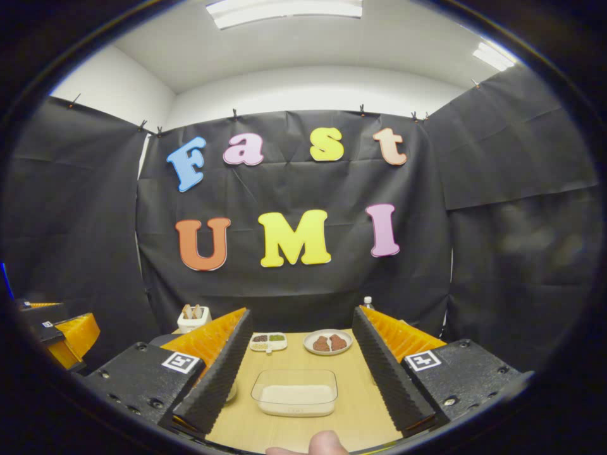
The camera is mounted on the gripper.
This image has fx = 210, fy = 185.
### does the surface at x=249, y=292 sit further than 2300 millimeters away from the lens
A) No
B) Yes
A)

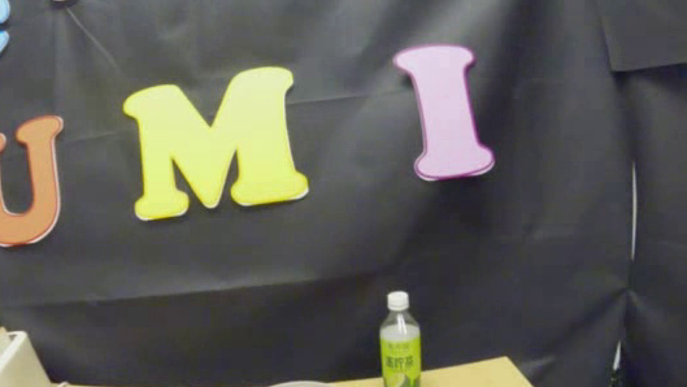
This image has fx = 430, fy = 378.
### does the surface at x=260, y=224 sit further than 300 millimeters away from the lens
A) Yes
B) No
A)

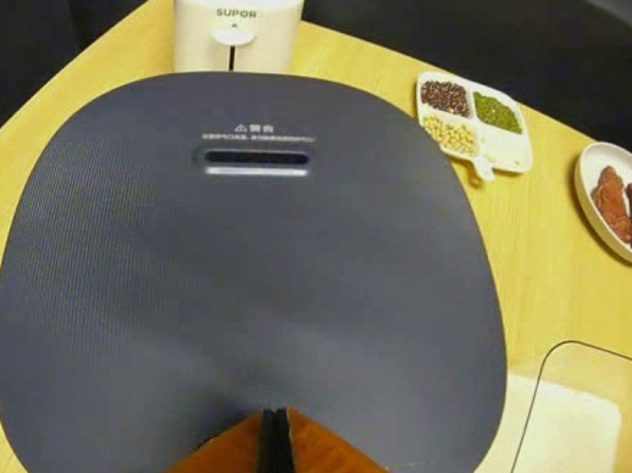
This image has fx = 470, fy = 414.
### does the surface at x=22, y=237 sit further than 60 millimeters away from the lens
A) No
B) Yes
B)

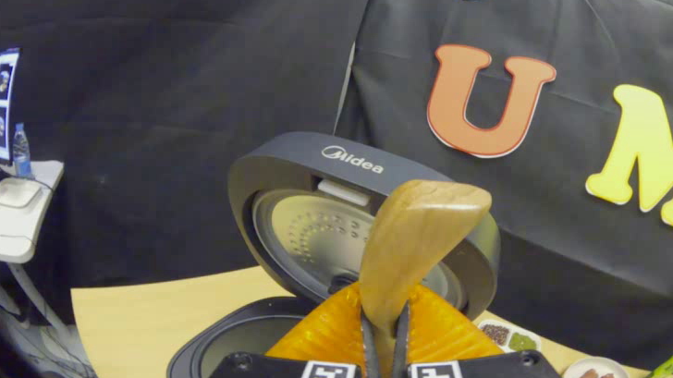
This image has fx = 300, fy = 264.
### does the surface at x=294, y=96 sit further than 400 millimeters away from the lens
A) Yes
B) No
A)

